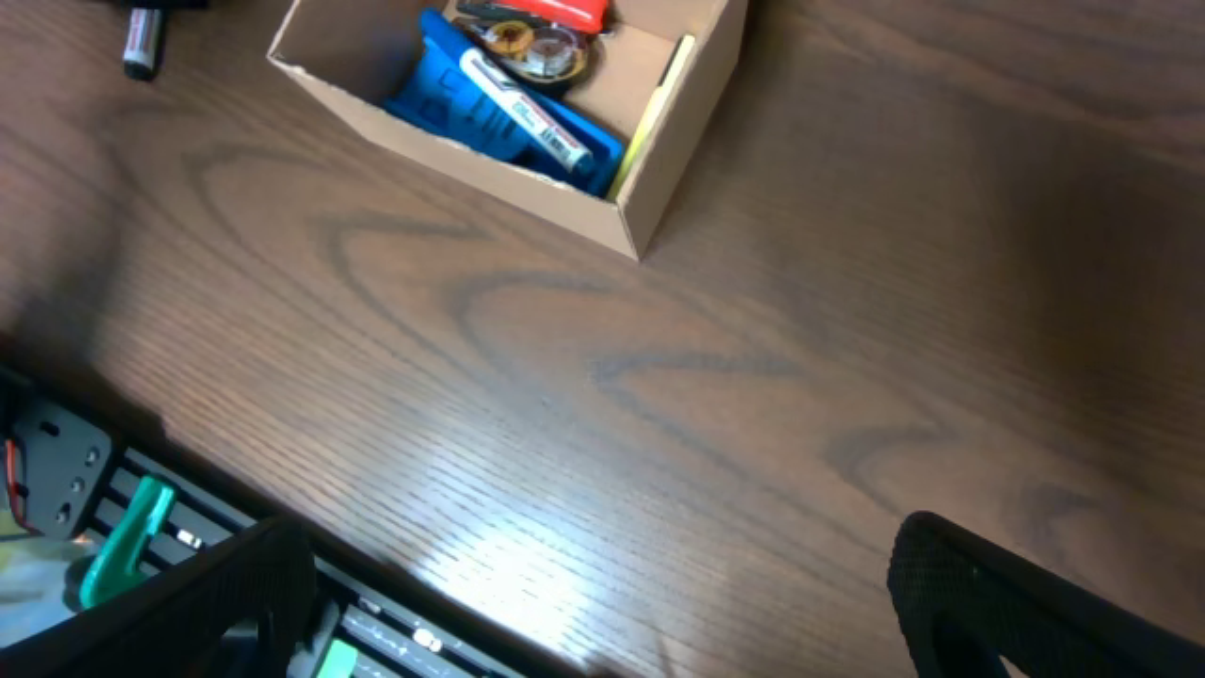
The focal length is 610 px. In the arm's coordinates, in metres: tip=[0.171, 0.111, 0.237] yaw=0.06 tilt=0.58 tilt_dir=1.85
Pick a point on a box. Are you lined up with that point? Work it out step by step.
Box: pixel (345, 49)
Spot straight below the gripper: (662, 459)
Offset right in the picture ≈ -0.168 m
Offset up in the picture ≈ 0.222 m
Picture right, in the arm's axes = (cos(yaw), sin(yaw)) = (cos(0.06), sin(0.06)) = (0.998, 0.060)
Picture up, in the arm's axes = (-sin(yaw), cos(yaw)) = (-0.060, 0.998)
Move = offset right * picture right + offset up * picture up = -0.168 * (0.998, 0.060) + 0.222 * (-0.060, 0.998) = (-0.181, 0.211) m
Target = tip + move = (0.171, 0.111) + (-0.181, 0.211) = (-0.010, 0.322) m
Length of the move = sqrt((-0.181)^2 + 0.211^2) = 0.278 m
Lined up (within 0.02 m)? 0.278 >= 0.02, so no
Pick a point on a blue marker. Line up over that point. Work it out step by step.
Blue marker: pixel (567, 149)
Spot straight below the gripper: (662, 459)
Offset right in the picture ≈ -0.045 m
Offset up in the picture ≈ 0.162 m
Picture right, in the arm's axes = (cos(yaw), sin(yaw)) = (cos(0.06), sin(0.06)) = (0.998, 0.060)
Picture up, in the arm's axes = (-sin(yaw), cos(yaw)) = (-0.060, 0.998)
Move = offset right * picture right + offset up * picture up = -0.045 * (0.998, 0.060) + 0.162 * (-0.060, 0.998) = (-0.055, 0.159) m
Target = tip + move = (0.171, 0.111) + (-0.055, 0.159) = (0.116, 0.270) m
Length of the move = sqrt((-0.055)^2 + 0.159^2) = 0.168 m
Lined up already (within 0.02 m)? 0.168 >= 0.02, so no
